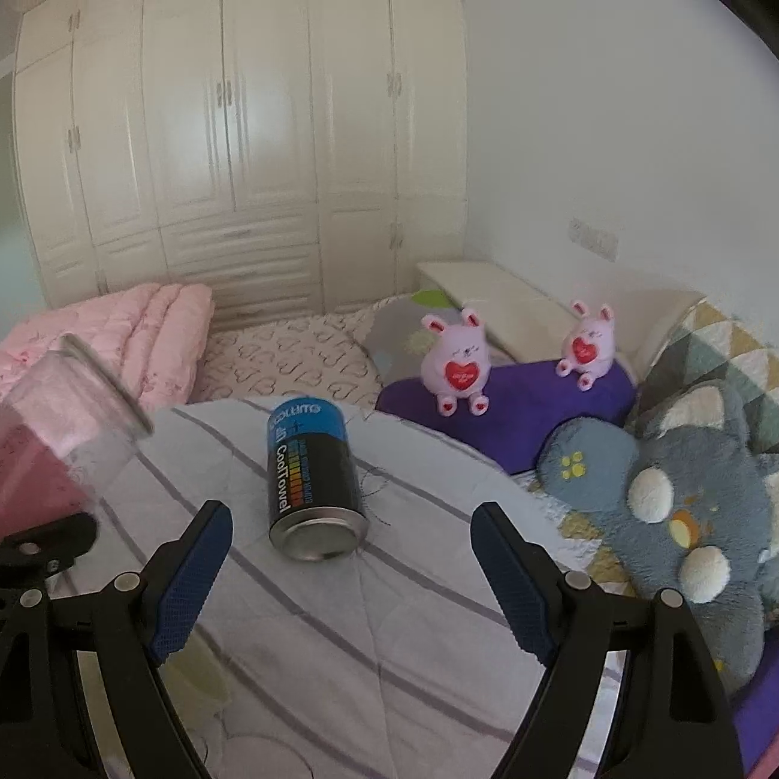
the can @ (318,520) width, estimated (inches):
2.2
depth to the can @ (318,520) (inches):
8.2
